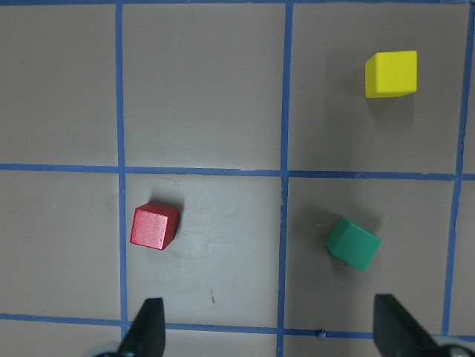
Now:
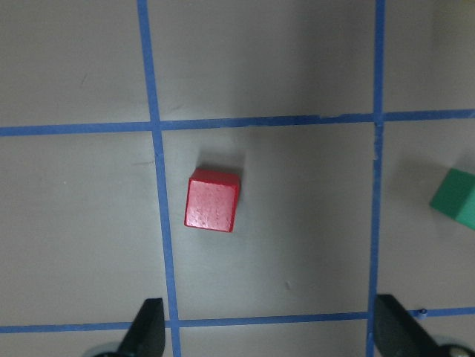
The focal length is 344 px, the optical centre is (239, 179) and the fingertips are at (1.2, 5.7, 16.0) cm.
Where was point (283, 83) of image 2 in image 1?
[214, 144]
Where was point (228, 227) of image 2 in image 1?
[161, 246]
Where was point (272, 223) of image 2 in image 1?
[201, 248]
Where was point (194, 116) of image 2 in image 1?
[149, 164]
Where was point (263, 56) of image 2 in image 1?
[200, 124]
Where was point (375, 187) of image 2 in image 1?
[282, 226]
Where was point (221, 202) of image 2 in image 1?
[157, 227]
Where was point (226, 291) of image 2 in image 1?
[164, 299]
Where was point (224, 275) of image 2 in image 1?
[163, 286]
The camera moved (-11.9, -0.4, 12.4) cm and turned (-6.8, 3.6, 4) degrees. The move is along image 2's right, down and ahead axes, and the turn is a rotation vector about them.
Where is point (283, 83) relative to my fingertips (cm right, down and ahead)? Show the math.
In image 1: (214, 144)
Lens distortion: small
Corrected for the turn = (214, 144) rotated by (6.8, -3.6, -4) degrees = (188, 104)
Parallax in x = 188 - 283 = -95 px
Pixels from centre = 188 - 239 = -51 px
Depth = (focal length * move right - pixels from centre * move ahead) / parallax = (344 * (-11.9) - (-51) * 12.4) / (-95) = (-4093.6 - (-632.4)) / (-95) = -3461.2 / (-95) = 36.4 cm
Right of the camera = (x - centre x) * depth / focal length = (283 - 239) * 36.4 / 344 = 4.7 cm
Down from the camera = (y - centre y) * depth / focal length = (83 - 179) * 36.4 / 344 = -10.2 cm
Offset = (right, down, depth) - fingertips = (4.7, -10.2, 36.4) - (1.2, 5.7, 16.0) = (3.5, -15.9, 20.4) cm
Between the fingers? no
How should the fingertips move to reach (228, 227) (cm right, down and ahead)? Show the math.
In image 1: (161, 246)
Lens distortion: small
Corrected for the turn = (161, 246) rotated by (6.8, -3.6, -4) degrees = (143, 211)
Parallax in x = 143 - 228 = -85 px
Pixels from centre = 143 - 239 = -96 px
Depth = (focal length * move right - pixels from centre * move ahead) / parallax = (344 * (-11.9) - (-96) * 12.4) / (-85) = (-4093.6 - (-1190.4)) / (-85) = -2903.2 / (-85) = 34.2 cm
Right of the camera = (x - centre x) * depth / focal length = (228 - 239) * 34.2 / 344 = -1.1 cm
Down from the camera = (y - centre y) * depth / focal length = (227 - 179) * 34.2 / 344 = 4.8 cm
Offset = (right, down, depth) - fingertips = (-1.1, 4.8, 34.2) - (1.2, 5.7, 16.0) = (-2.3, -0.9, 18.2) cm
Between the fingers? no
